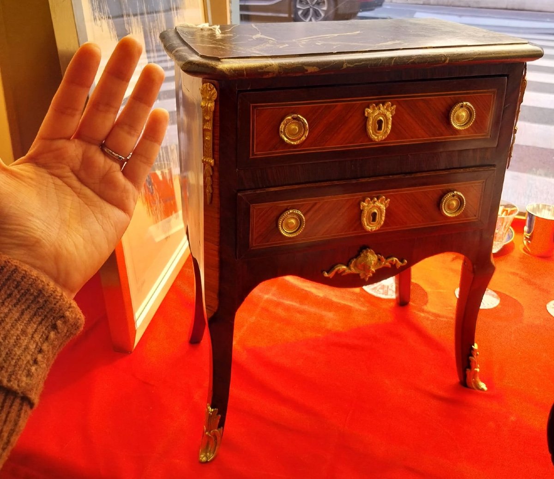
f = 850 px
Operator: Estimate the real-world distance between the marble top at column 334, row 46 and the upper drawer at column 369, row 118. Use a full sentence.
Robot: Between the marble top at column 334, row 46 and the upper drawer at column 369, row 118, the distance is 0.06 metres.
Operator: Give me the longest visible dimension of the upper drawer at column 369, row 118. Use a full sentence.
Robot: The true length of the upper drawer at column 369, row 118, not its pixel size, is 0.20 metres.
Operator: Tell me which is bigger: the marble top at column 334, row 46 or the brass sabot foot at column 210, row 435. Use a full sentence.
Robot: When the marble top at column 334, row 46 is compared to the brass sabot foot at column 210, row 435, the one with the greater longest dimension is the marble top.
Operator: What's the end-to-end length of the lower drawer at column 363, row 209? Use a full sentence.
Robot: Lengthwise, the lower drawer at column 363, row 209 comes in at around 0.21 metres.
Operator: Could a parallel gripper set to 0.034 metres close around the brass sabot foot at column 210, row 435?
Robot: Yes.
